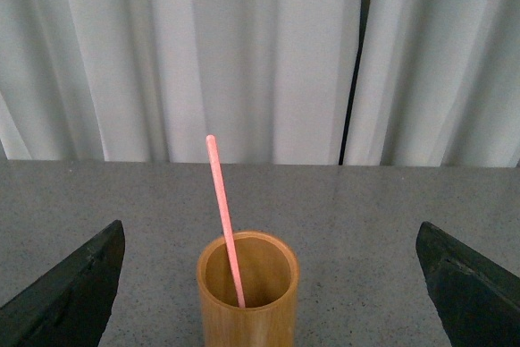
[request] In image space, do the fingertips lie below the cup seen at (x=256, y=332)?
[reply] No.
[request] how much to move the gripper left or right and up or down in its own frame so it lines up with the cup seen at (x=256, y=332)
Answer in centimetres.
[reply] The gripper should go 0.8 cm right and 17.7 cm down.
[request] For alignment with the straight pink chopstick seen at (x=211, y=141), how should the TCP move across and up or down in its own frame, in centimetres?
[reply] It's 2.8 cm left and 7.4 cm down.
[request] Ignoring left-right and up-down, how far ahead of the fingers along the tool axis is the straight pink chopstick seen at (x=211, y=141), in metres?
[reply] 0.189 m forward.
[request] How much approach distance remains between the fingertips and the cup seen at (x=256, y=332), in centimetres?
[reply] Something like 8.4 cm.
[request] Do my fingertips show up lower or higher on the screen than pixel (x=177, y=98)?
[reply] In the photo, the fingertips appear lower than pixel (x=177, y=98).
